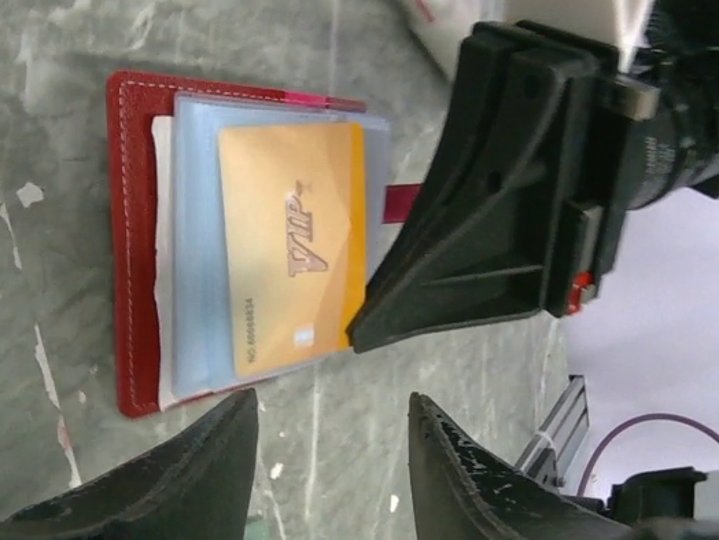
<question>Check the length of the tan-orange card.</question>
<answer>8.3 centimetres</answer>
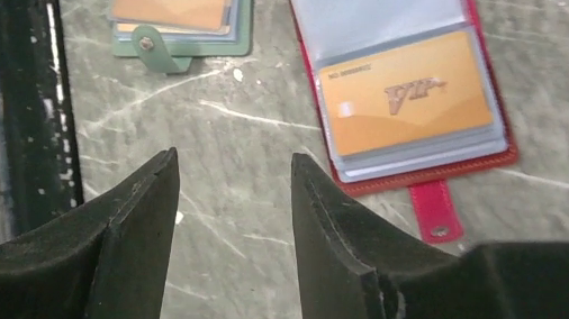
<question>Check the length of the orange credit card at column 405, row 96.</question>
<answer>8.7 centimetres</answer>
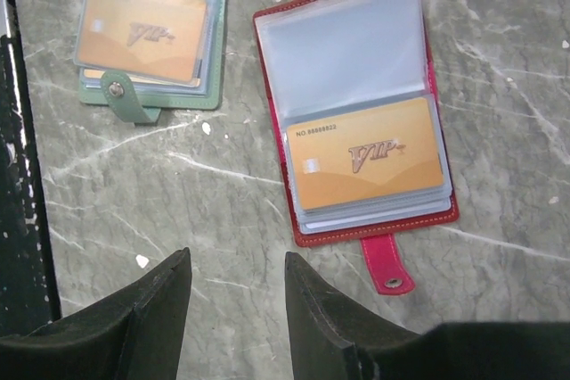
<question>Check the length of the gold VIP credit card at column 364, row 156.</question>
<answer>8.6 centimetres</answer>
